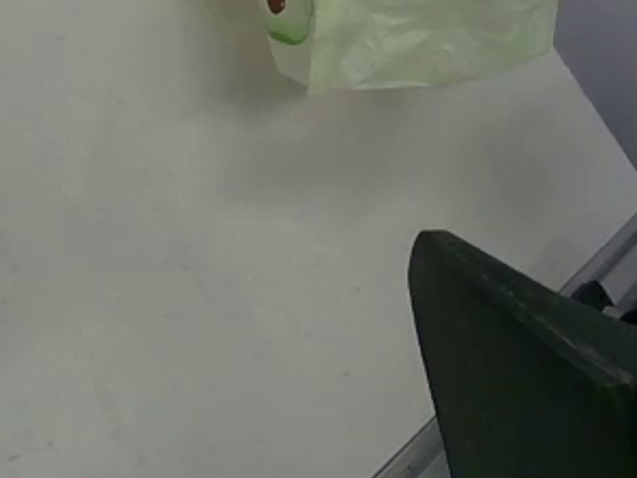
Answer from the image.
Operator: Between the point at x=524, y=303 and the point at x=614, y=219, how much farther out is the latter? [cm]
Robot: 64.0
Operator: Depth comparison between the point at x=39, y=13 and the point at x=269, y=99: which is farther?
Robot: point at x=269, y=99
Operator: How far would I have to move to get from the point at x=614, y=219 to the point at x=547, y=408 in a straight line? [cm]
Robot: 69.0
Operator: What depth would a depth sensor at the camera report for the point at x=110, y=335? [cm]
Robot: 43.8
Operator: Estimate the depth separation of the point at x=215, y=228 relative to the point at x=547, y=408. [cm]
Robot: 40.1
